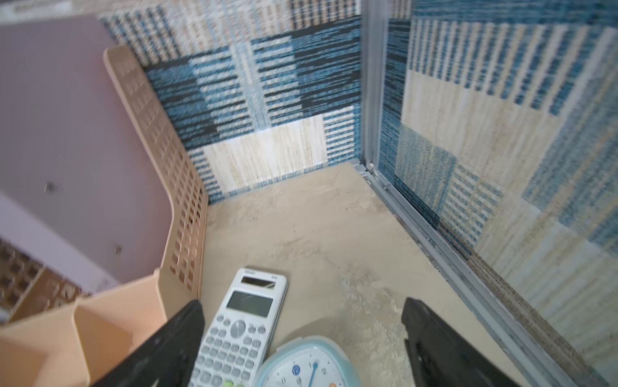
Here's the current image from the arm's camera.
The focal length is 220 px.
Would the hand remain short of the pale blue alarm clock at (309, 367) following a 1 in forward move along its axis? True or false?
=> true
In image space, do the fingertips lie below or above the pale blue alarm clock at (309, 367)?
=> above
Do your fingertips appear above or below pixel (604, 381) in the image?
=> above
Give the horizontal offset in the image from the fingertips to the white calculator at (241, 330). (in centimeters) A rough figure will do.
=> left by 8 cm
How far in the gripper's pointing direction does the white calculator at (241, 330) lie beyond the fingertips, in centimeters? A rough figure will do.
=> ~10 cm
